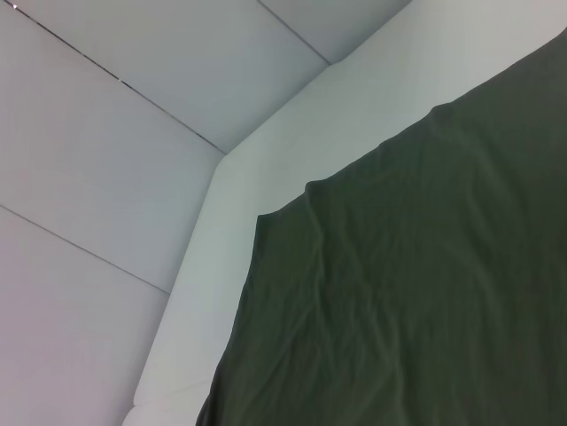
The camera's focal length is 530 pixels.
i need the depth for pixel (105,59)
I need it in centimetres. 109.2 cm.
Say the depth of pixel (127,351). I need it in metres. 0.953 m.
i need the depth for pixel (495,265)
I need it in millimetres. 440 mm.
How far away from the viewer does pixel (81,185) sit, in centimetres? 101.4 cm.
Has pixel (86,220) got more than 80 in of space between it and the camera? No.
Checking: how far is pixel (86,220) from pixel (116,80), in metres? 0.327 m.
